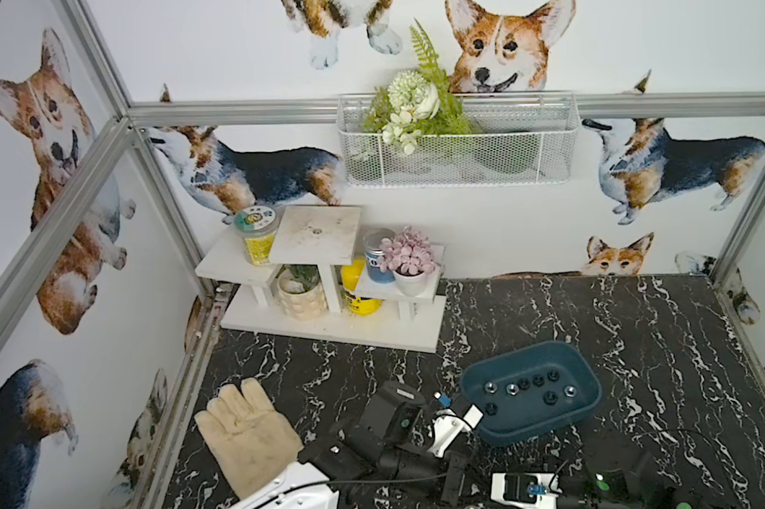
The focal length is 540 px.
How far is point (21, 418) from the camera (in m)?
0.70
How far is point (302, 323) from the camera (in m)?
1.14
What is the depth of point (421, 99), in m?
0.78
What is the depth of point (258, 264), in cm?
104.5
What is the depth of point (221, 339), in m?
1.15
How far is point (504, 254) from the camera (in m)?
1.23
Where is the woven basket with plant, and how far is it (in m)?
(302, 295), 1.105 m
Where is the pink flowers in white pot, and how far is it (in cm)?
(408, 255), 91.5 cm
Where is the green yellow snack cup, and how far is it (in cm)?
(258, 224), 99.5 cm
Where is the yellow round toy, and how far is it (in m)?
(351, 273), 1.065 m
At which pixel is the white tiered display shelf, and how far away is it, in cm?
(316, 286), 110.8 cm
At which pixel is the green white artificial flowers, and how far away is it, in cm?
(419, 100), 78.7 cm
